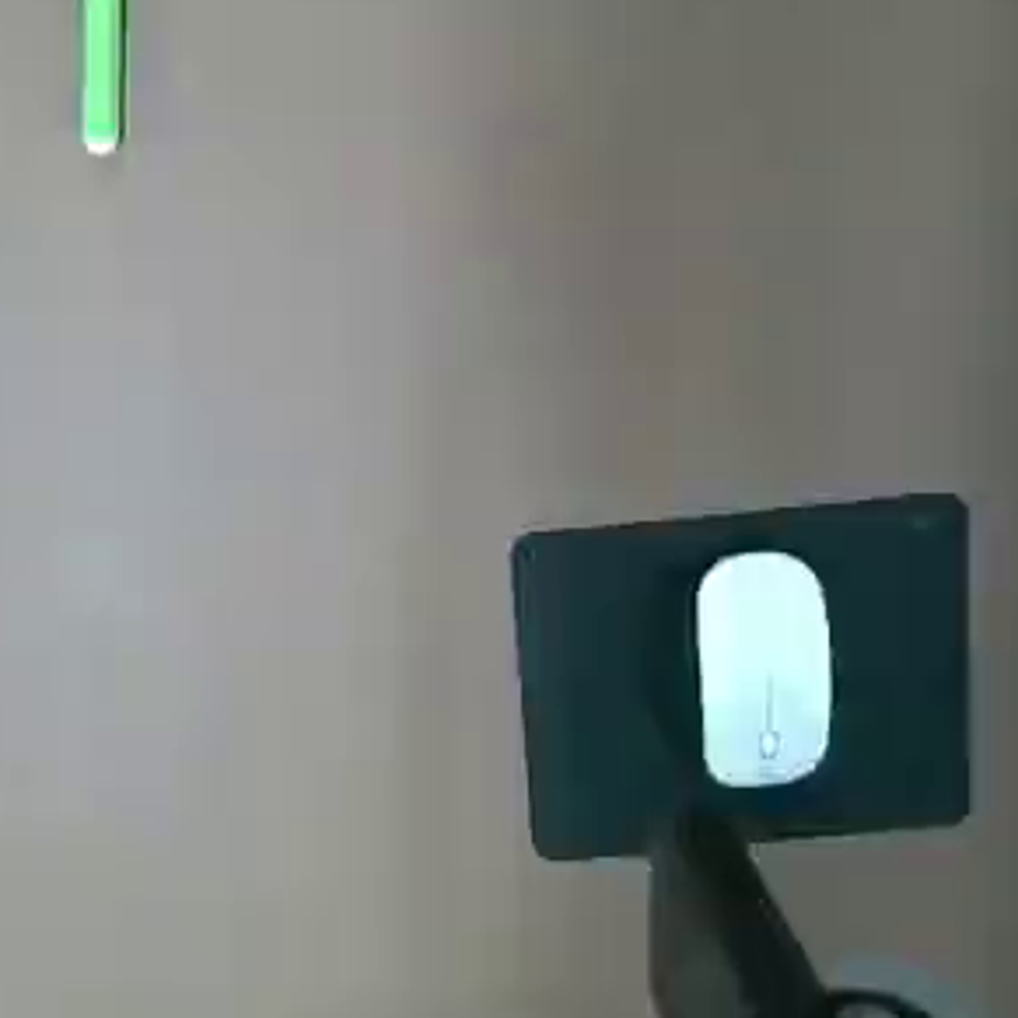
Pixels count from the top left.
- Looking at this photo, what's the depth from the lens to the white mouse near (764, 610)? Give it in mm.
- roughly 600 mm
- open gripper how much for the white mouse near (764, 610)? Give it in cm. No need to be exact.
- roughly 6 cm
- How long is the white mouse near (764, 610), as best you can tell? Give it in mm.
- roughly 109 mm
